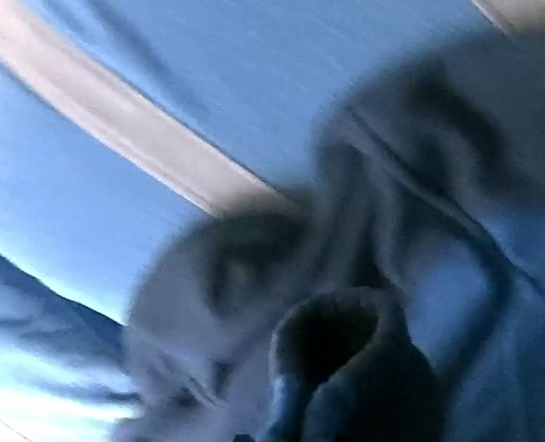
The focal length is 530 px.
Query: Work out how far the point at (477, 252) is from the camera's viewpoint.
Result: Approximately 27.0 cm.
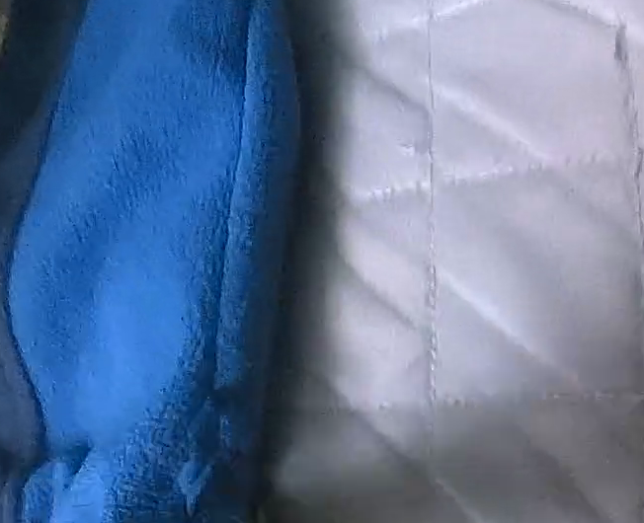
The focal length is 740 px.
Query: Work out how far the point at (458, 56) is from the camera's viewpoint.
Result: Approximately 16.5 cm.
